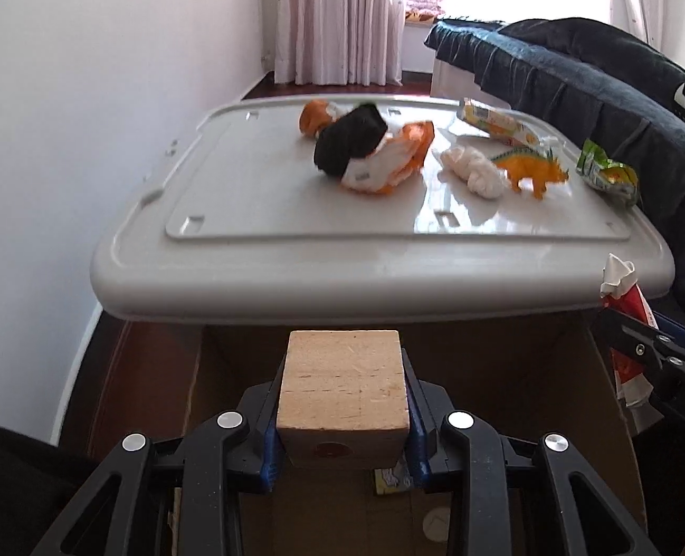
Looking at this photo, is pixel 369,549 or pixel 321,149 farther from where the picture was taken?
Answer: Pixel 369,549.
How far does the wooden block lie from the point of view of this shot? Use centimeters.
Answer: 8.2 cm.
